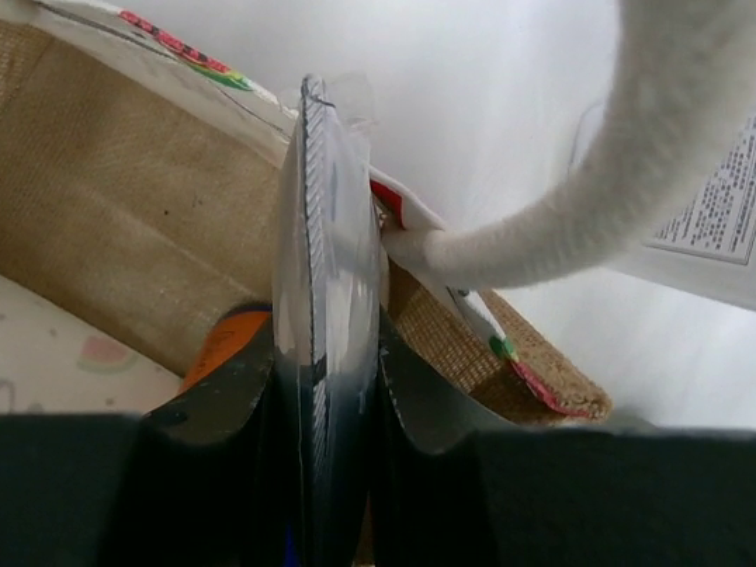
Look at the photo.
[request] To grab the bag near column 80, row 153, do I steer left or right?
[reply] left
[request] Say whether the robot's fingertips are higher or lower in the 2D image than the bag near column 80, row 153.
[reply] lower
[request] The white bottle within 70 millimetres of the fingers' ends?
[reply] nope
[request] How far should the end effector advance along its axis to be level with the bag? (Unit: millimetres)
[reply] 106 millimetres
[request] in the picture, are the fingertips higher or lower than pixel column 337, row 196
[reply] lower
